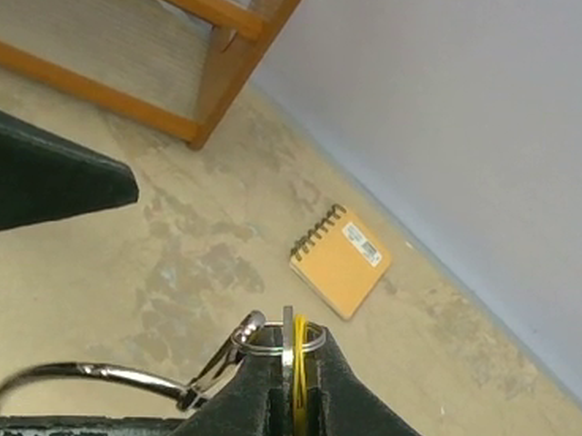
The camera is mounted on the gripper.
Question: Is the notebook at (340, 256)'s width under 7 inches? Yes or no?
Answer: yes

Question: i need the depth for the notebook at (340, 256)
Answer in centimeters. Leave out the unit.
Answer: 61.6

